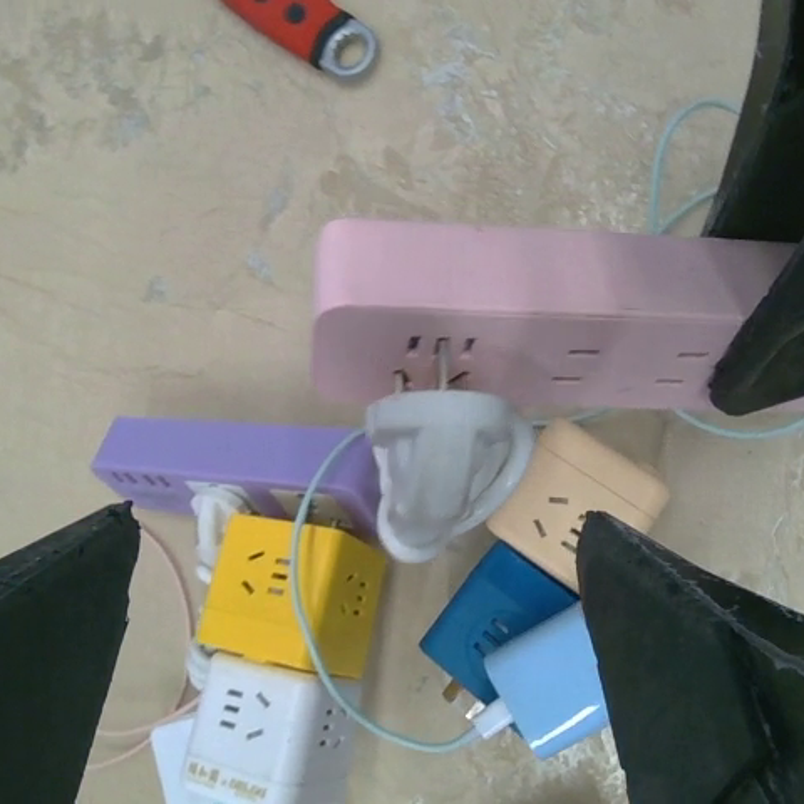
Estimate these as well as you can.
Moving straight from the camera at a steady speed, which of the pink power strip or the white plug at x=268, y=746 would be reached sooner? the pink power strip
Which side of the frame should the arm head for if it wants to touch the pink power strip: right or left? right
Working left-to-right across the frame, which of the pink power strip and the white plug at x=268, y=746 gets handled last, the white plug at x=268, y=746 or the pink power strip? the pink power strip
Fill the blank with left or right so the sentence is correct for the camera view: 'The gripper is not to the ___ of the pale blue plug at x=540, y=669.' right
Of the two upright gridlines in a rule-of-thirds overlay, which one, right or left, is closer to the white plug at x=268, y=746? left
